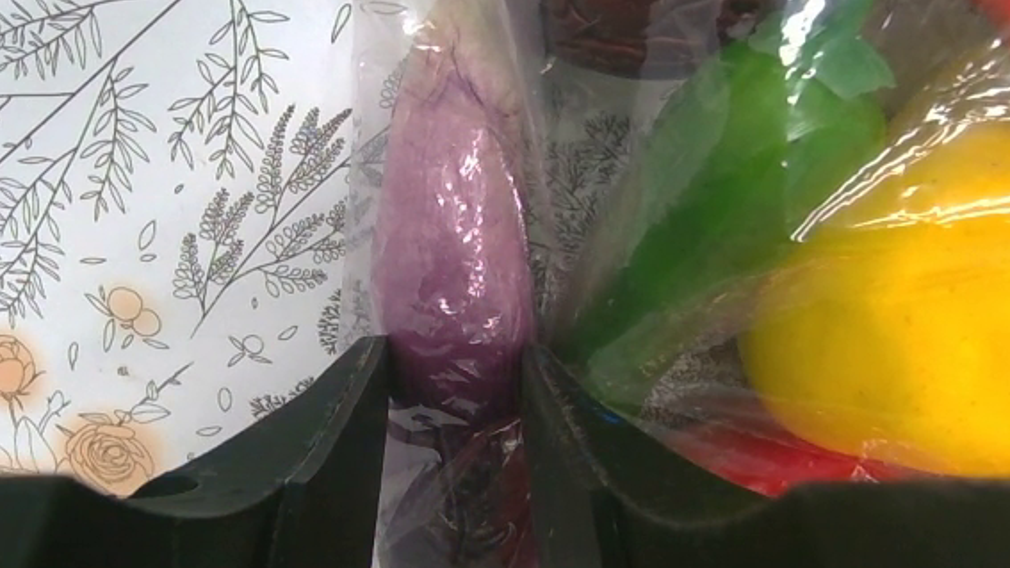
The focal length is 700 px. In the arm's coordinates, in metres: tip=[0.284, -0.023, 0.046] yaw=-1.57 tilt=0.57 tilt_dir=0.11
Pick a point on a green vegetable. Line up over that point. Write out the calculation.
Green vegetable: pixel (756, 141)
Where the gripper would land: (453, 358)
Error right in the image ≈ 0.048 m
Error up in the image ≈ 0.050 m
Image right, in the arm's axes = (cos(yaw), sin(yaw)) = (cos(-1.57), sin(-1.57)) = (0.001, -1.000)
Image up, in the arm's axes = (-sin(yaw), cos(yaw)) = (1.000, 0.001)
Move = error right · image right + error up · image up = 0.048 · (0.001, -1.000) + 0.050 · (1.000, 0.001) = (0.050, -0.048) m
New position = tip + move = (0.284, -0.023) + (0.050, -0.048) = (0.334, -0.071) m
Distance to move = √(0.050² + (-0.048)²) = 0.069 m
Already lined up (within 0.02 m)? 0.069 ≥ 0.02, so no
